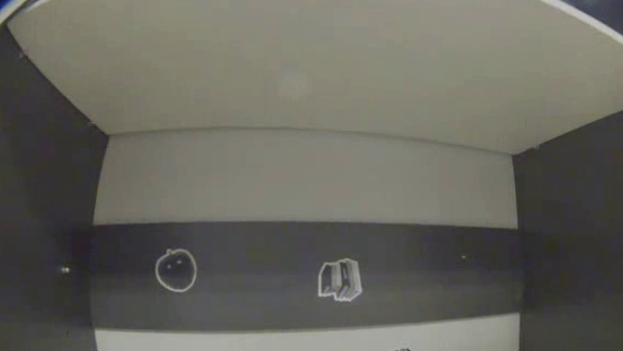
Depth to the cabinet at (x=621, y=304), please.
20.0 centimeters
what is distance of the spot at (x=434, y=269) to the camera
35.3 centimeters
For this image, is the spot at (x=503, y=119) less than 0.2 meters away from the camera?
Nope
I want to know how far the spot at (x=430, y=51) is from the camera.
24.2 centimeters
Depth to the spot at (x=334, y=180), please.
37.9 centimeters
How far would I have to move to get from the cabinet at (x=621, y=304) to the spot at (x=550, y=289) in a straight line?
10.5 centimeters
